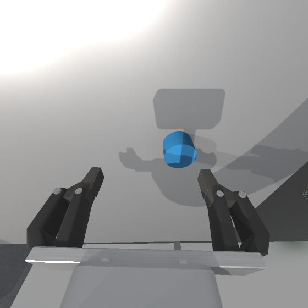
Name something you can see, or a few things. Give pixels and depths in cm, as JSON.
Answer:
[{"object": "cylinder", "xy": [178, 149], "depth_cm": 14.9}]

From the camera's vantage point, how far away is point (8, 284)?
4.329ft

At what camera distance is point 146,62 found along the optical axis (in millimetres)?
115

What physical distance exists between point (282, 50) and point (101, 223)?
464 mm

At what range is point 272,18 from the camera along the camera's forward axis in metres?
0.097

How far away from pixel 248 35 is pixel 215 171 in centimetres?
17.2

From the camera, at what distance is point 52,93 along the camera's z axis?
5.21 inches

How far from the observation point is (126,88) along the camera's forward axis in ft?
0.425

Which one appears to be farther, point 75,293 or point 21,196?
point 21,196

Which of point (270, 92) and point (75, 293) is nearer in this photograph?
point (75, 293)

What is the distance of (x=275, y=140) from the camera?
0.571 feet

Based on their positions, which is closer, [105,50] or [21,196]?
[105,50]

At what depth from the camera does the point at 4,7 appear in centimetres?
9.3

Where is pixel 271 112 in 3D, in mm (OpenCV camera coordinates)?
(134, -47, 147)

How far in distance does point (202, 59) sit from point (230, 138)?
0.338ft

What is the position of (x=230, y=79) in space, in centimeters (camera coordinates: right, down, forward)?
(7.4, -7.2, 12.5)

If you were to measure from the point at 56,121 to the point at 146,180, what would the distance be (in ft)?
0.508

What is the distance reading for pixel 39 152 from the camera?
186 millimetres
